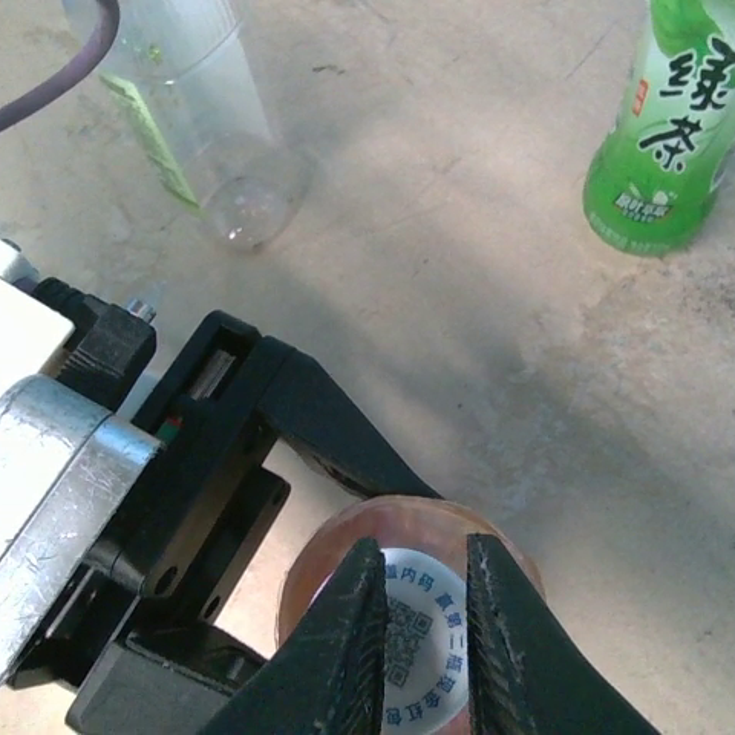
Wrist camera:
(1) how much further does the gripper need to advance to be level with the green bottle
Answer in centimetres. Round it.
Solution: Still 17 cm.
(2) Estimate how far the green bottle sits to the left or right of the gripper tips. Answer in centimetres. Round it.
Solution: 10 cm right.
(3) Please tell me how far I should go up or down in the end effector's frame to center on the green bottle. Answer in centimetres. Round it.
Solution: Looks like 7 cm up.
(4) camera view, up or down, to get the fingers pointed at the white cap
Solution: It's down.
